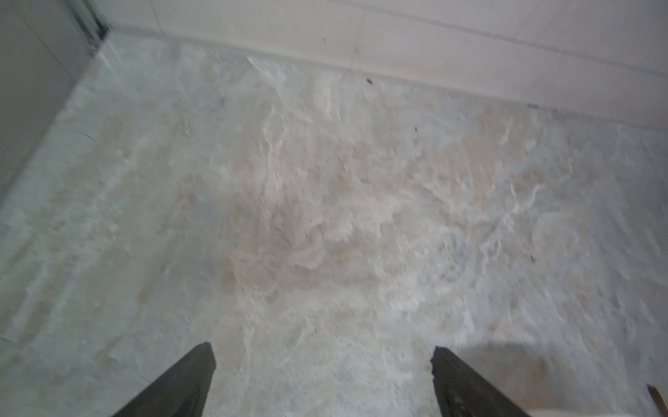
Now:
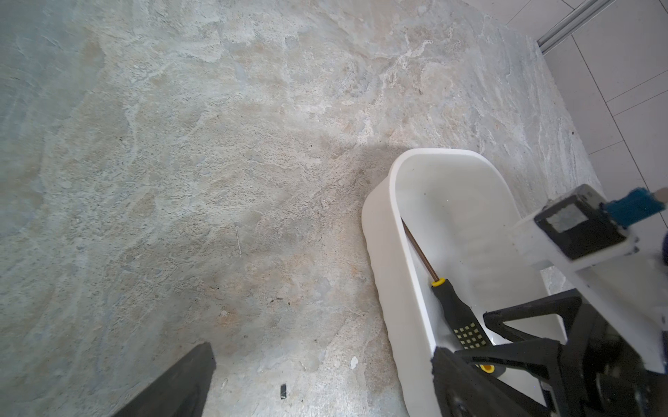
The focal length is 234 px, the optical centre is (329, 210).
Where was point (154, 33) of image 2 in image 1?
[272, 248]
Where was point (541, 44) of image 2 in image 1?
out of view
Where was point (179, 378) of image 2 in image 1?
on the gripper
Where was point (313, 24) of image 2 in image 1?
[408, 201]
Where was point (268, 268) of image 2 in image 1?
out of view
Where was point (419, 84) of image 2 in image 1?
[530, 249]
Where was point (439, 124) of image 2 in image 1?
[562, 302]
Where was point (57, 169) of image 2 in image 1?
hidden
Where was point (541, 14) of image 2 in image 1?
out of view
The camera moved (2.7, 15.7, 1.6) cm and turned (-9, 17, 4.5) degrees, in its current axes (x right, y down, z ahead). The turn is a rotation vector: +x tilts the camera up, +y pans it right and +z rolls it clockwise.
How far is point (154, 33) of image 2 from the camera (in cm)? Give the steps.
In image 1: (272, 248)
Lens distortion: small, but non-square pixels can throw off triangulation
Estimated depth ~ 20.9 cm
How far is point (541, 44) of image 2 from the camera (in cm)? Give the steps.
In image 1: out of view, so can't triangulate
Estimated depth ~ 73.5 cm
